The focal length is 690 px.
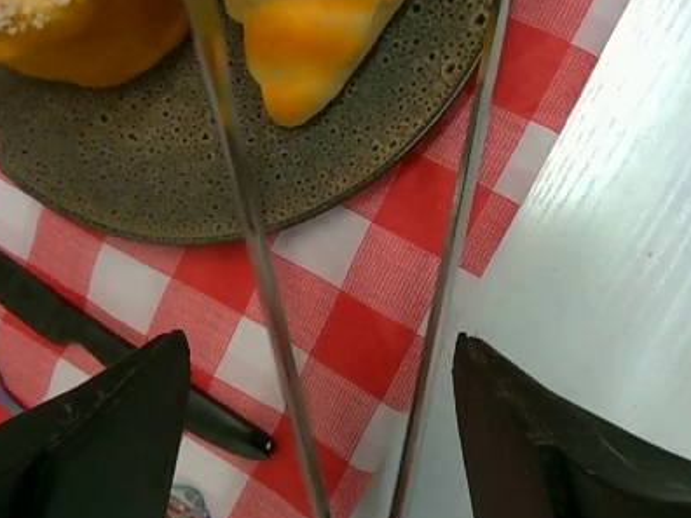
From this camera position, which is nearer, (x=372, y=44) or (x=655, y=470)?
(x=655, y=470)

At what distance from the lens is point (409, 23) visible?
239mm

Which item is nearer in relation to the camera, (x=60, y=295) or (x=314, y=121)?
(x=314, y=121)

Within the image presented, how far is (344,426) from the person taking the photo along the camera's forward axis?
25.8 centimetres

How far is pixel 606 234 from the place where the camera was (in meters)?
0.238

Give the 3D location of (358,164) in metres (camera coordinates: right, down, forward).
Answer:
(0.005, -0.032, 0.236)

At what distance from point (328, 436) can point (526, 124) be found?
5.34 inches

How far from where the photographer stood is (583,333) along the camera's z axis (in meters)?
0.241

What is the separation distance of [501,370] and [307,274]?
5.75 inches

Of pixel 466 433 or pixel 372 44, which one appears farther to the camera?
pixel 372 44

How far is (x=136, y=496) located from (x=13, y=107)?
0.213 meters

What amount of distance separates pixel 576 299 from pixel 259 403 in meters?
0.126

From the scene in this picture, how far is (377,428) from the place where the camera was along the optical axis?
255mm

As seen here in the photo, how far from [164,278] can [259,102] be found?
0.262 feet

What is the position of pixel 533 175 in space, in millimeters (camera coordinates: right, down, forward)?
(65, -29, 238)

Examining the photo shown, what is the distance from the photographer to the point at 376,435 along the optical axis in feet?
0.839

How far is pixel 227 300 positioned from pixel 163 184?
5.1 cm

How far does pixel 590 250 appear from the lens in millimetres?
239

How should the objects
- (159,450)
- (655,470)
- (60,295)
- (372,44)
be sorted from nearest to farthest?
1. (655,470)
2. (159,450)
3. (372,44)
4. (60,295)

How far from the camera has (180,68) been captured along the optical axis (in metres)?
0.264

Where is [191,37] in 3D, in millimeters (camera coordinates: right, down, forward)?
(-59, -85, 262)

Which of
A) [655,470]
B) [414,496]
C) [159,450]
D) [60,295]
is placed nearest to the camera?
[655,470]

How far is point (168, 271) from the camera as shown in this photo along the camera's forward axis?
0.900ft
